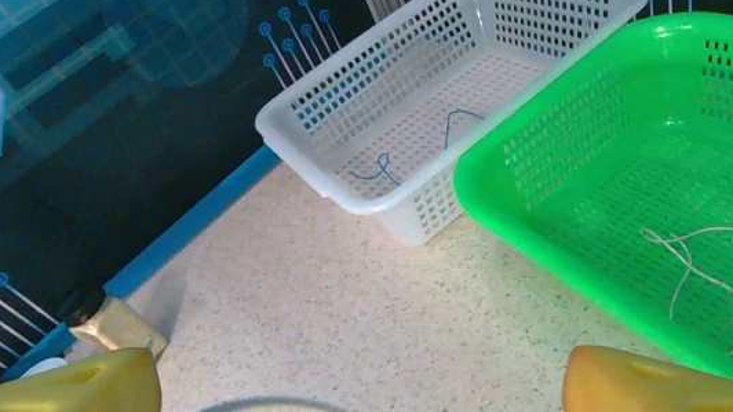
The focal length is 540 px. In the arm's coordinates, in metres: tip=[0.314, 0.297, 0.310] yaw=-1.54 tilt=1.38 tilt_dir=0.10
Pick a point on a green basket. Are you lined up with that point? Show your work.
Green basket: pixel (557, 134)
Where the gripper would land, going straight down: below the picture
Gap right in the picture ≈ 0.094 m
Gap up in the picture ≈ 0.330 m
Picture right, in the arm's axes = (cos(yaw), sin(yaw)) = (cos(-1.54), sin(-1.54)) = (0.031, -1.000)
Picture up, in the arm's axes = (-sin(yaw), cos(yaw)) = (1.000, 0.031)
Move = gap right × picture right + gap up × picture up = 0.094 × (0.031, -1.000) + 0.330 × (1.000, 0.031) = (0.333, -0.084) m
New position = tip + move = (0.314, 0.297) + (0.333, -0.084) = (0.647, 0.213) m
Length of the move = √(0.333² + (-0.084)²) = 0.343 m
Lined up (within 0.02 m)? 0.343 ≥ 0.02, so no
